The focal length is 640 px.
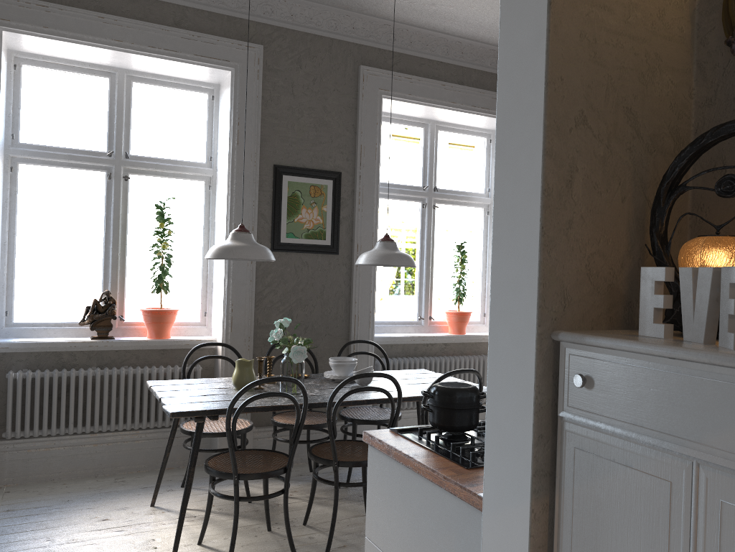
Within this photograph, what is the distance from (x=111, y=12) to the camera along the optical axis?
4032mm

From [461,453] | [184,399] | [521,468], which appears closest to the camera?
[521,468]

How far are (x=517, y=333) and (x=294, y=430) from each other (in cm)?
194

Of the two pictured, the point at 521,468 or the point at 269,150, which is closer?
the point at 521,468

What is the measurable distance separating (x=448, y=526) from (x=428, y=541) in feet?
0.43

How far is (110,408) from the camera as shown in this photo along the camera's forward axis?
14.0ft

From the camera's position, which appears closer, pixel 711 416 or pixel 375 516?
pixel 711 416

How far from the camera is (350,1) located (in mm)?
4454

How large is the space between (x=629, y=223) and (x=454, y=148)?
8.65 meters

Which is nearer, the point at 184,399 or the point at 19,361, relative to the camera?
the point at 184,399

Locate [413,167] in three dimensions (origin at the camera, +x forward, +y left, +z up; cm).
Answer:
(957, -27, 164)

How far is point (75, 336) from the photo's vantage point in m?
4.29

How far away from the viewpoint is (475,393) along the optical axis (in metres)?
2.11

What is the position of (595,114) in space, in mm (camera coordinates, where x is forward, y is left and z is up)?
(1410, -445, 357)

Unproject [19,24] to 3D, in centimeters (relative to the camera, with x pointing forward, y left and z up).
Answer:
(378, 223, 149)

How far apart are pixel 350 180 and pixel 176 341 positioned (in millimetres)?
1714

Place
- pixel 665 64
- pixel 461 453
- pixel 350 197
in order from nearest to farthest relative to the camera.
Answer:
pixel 665 64 → pixel 461 453 → pixel 350 197

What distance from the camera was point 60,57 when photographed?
4218 millimetres

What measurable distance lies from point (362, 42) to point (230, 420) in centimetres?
314

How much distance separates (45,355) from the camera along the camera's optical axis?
13.4 ft

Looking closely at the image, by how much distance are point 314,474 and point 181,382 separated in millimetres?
990

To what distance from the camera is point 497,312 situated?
1.47 meters

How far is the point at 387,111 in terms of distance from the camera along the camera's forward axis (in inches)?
209
